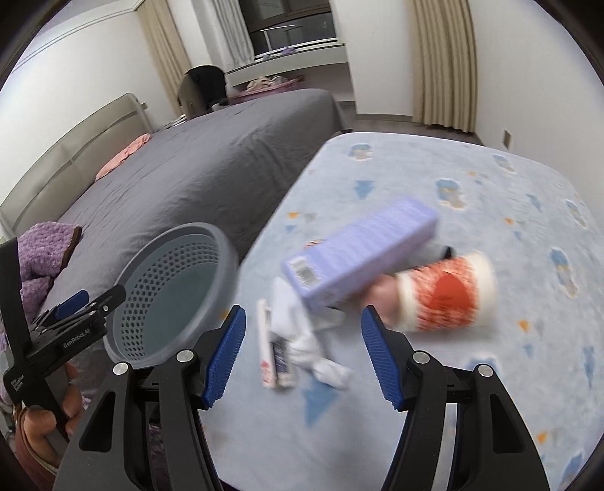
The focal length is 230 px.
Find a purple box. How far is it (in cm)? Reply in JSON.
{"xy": [325, 273], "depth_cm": 17.9}
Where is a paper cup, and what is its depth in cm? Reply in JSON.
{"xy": [452, 294], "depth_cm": 15.3}
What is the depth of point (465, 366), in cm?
15.8
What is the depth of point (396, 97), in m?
1.497
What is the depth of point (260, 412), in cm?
17.5
